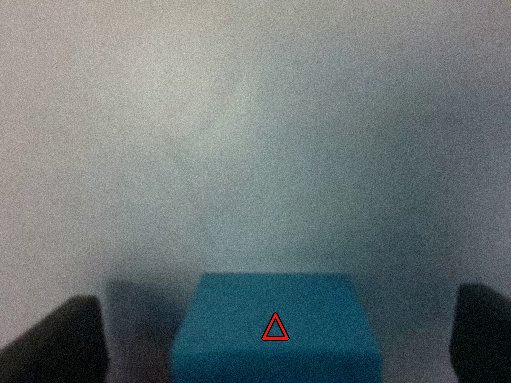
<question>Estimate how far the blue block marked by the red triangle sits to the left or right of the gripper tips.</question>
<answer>0.1 cm to the right</answer>
